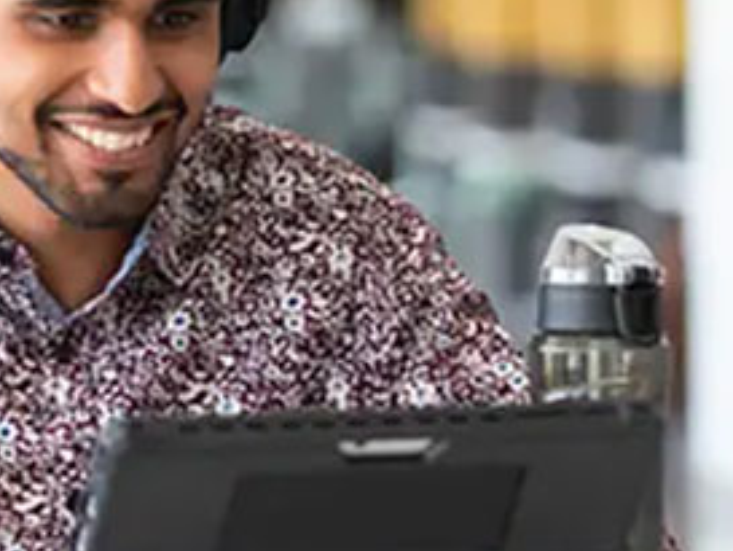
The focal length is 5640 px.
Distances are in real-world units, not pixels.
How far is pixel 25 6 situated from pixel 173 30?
0.28 feet

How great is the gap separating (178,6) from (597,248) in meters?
0.31

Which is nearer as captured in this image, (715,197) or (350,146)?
(715,197)

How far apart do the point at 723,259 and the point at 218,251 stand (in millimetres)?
3892

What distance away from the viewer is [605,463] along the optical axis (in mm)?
2686

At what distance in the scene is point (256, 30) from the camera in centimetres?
343

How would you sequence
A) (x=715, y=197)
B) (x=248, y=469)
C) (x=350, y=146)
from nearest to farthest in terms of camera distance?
(x=248, y=469), (x=715, y=197), (x=350, y=146)

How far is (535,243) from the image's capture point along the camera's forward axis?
14.0 metres

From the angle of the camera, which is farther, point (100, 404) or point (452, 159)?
point (452, 159)

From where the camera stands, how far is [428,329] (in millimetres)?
3413

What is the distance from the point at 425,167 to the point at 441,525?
1461cm

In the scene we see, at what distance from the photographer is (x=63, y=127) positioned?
3.18 meters

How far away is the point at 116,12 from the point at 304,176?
1.16 feet

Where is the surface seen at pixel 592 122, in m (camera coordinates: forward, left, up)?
(14.48, -0.58, 0.39)

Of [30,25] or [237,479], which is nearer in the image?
[237,479]

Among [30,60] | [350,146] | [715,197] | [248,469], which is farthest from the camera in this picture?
[350,146]

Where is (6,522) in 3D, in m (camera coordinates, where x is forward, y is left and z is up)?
(3.25, 0.21, -0.14)

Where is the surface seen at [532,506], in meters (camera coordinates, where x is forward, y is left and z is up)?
(2.69, -0.08, -0.11)

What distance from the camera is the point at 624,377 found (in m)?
3.01

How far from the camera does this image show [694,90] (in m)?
7.54

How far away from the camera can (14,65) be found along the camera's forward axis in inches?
125

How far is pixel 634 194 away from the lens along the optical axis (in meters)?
13.7

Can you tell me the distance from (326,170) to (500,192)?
11792mm
